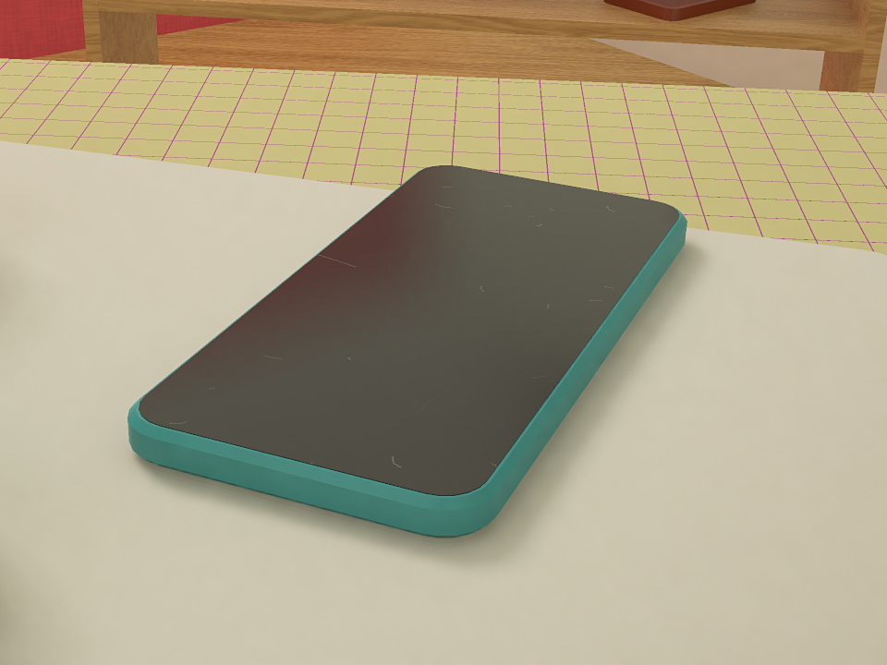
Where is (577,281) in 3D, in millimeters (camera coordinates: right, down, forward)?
(29, -11, 327)

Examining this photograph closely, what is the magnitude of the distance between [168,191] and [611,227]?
11.4 centimetres

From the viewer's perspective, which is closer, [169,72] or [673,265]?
[673,265]

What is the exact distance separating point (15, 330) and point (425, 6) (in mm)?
1339

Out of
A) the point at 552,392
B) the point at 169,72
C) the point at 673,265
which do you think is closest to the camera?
the point at 552,392

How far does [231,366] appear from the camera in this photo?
0.29 metres

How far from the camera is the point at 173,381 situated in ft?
0.93

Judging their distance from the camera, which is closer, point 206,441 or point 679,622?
point 679,622

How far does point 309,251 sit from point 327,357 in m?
0.07

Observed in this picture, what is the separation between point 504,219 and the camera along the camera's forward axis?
0.36 metres

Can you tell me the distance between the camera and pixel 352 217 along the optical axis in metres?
0.38

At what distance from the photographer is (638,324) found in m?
0.33

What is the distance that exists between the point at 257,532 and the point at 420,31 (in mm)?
3296

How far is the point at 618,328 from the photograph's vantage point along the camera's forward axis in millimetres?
316

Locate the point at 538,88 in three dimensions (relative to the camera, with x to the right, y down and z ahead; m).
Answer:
(0.029, -0.076, 0.473)

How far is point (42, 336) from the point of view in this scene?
0.31 metres

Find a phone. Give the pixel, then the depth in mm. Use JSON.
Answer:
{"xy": [418, 351], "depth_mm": 296}

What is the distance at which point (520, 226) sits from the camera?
353mm
